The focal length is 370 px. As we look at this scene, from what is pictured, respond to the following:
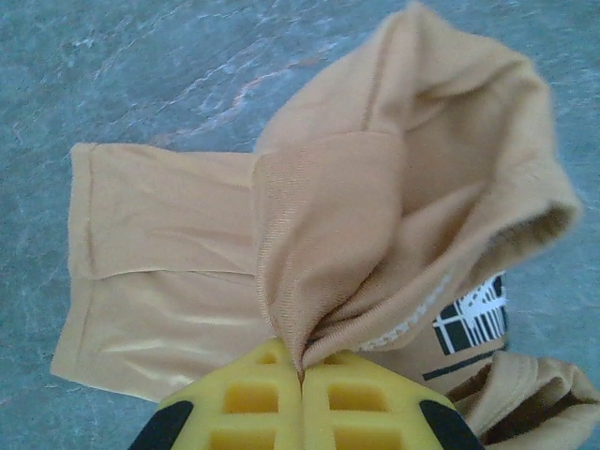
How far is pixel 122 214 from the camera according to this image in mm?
301

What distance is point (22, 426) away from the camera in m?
0.32

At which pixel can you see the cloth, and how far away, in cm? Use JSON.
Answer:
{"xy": [309, 244], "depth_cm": 9.2}

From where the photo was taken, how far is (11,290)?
33.0 cm

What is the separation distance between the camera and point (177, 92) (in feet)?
0.99

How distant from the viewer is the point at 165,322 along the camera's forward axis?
0.922 feet

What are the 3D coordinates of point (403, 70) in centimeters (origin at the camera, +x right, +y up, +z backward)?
(3.5, 5.3, -12.8)

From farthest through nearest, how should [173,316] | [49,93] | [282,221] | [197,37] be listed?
1. [49,93]
2. [197,37]
3. [173,316]
4. [282,221]

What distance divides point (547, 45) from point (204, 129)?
25.0 centimetres

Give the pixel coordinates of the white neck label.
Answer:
[470, 320]

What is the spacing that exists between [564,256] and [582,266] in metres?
0.01

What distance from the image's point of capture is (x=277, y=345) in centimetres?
8.7

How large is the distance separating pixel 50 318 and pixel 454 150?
0.35 metres

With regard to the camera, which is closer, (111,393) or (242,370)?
(242,370)

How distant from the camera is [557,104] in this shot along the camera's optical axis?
0.23 meters

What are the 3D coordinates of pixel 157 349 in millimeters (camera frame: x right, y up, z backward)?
(-114, -98, -282)

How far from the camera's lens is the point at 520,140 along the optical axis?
0.422ft

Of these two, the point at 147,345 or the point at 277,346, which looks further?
the point at 147,345

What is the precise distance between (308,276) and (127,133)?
28.4cm
